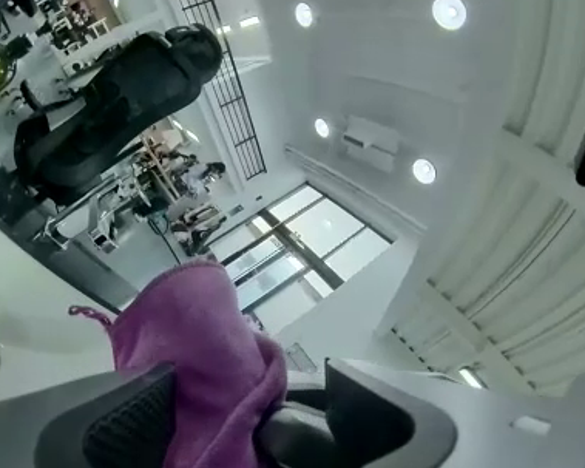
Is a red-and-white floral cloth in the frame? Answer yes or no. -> no
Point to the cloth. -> <210, 394>
